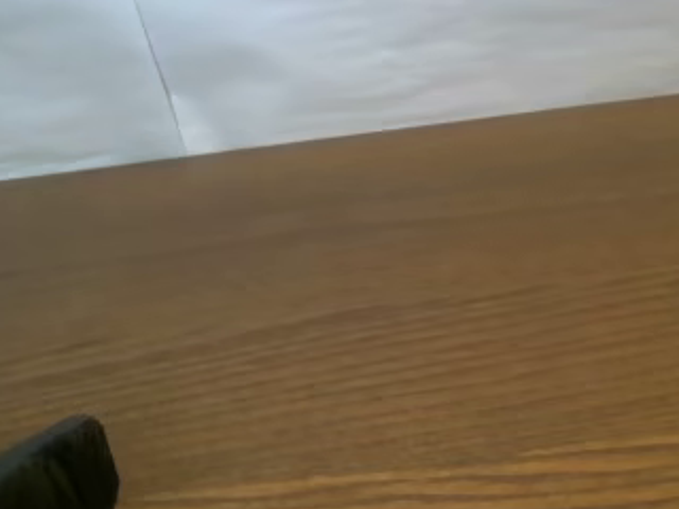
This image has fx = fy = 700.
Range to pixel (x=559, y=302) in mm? 384 mm
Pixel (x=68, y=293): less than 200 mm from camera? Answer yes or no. No
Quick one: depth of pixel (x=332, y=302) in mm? 431 mm
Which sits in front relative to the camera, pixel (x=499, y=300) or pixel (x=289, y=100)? Pixel (x=499, y=300)
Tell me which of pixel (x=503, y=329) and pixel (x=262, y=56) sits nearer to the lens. Pixel (x=503, y=329)
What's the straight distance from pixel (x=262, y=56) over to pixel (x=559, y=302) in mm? 355 mm
